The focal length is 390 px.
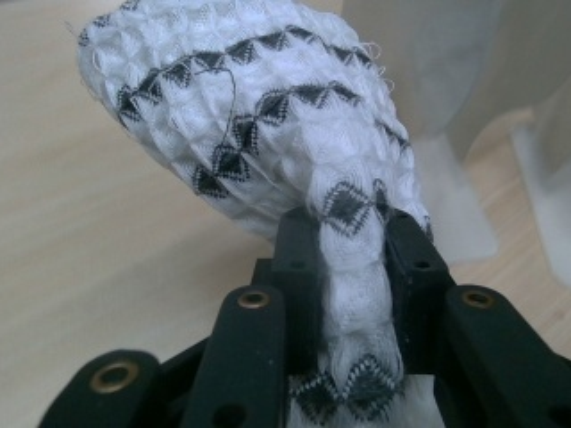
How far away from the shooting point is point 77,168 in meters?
0.251

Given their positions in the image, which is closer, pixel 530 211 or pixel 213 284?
pixel 213 284

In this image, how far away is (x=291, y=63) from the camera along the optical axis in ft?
0.300

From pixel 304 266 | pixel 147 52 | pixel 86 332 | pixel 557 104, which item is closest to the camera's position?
pixel 304 266

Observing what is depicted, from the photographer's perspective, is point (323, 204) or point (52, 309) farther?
point (52, 309)

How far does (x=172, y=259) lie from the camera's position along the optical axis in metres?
0.222

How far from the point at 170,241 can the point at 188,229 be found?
12mm

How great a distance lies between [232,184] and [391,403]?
0.198 feet

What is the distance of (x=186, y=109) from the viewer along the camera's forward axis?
9.3 centimetres

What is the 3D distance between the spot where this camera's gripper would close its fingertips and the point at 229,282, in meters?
0.118

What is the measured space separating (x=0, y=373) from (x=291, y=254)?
0.185 metres

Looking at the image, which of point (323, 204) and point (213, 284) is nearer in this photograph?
point (323, 204)

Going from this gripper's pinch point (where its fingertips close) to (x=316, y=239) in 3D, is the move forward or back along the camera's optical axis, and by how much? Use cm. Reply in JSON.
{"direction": "back", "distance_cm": 2.8}

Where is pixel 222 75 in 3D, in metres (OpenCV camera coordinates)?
(-0.015, -0.033, 0.092)

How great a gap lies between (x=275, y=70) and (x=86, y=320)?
0.568 feet

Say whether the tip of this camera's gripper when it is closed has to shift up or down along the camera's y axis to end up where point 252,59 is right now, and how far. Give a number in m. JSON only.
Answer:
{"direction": "up", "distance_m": 0.044}

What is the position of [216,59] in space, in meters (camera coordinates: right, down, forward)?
(-0.016, -0.037, 0.093)

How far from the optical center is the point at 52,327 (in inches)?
7.87

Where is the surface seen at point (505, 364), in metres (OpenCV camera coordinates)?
(0.032, 0.022, 0.054)

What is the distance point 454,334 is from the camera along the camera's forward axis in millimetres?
66

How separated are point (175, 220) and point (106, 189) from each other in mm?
49

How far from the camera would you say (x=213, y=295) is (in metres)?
0.213

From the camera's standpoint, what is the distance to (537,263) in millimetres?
234

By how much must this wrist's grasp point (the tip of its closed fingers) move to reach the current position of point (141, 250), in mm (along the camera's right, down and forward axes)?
(-97, 13, 111)

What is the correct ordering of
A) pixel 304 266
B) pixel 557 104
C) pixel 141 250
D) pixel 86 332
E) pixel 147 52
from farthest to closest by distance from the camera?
pixel 557 104 > pixel 141 250 > pixel 86 332 > pixel 147 52 > pixel 304 266

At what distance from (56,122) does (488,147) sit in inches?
12.15

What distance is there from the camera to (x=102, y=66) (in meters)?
0.101
